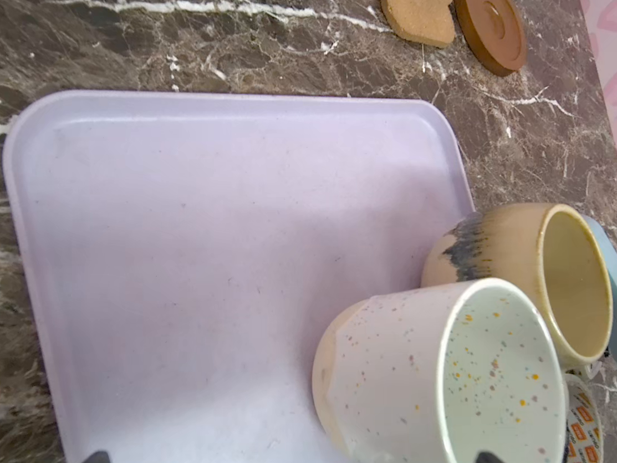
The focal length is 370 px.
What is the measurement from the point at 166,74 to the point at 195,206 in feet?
0.237

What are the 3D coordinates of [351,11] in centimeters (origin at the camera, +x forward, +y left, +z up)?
(30.9, -3.2, 16.1)

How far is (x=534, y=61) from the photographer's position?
48.4cm

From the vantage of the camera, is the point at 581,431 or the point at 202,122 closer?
the point at 202,122

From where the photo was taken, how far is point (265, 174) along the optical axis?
0.225 meters

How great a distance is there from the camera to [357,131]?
27.7 centimetres

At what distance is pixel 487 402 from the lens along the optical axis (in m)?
0.196

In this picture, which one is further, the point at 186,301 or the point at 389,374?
the point at 186,301

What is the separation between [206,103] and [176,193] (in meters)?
0.050

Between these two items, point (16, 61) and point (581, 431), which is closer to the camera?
point (16, 61)

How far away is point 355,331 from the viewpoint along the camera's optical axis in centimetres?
18.2

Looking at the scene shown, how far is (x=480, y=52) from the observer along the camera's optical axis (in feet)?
1.311

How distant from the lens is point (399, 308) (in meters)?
0.170

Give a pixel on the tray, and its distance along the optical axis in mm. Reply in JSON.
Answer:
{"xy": [201, 275], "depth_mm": 189}

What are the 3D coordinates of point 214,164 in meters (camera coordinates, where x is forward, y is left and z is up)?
(0.208, 0.053, 0.034)

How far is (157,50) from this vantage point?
8.23 inches

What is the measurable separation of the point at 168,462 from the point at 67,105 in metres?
0.157

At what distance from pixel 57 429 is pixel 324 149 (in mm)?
204
